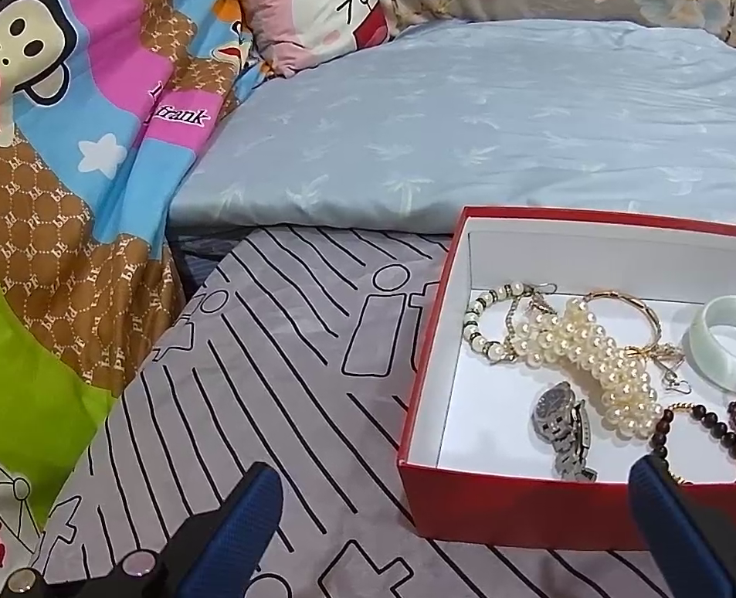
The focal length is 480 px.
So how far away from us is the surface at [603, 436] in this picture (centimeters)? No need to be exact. About 21 cm
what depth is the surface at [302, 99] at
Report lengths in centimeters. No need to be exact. About 65 cm
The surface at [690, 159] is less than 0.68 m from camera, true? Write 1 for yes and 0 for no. 1
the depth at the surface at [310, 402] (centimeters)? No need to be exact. About 27 cm
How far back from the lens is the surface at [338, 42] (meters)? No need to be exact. About 0.84 m
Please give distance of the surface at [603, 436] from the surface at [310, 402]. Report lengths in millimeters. About 164 mm
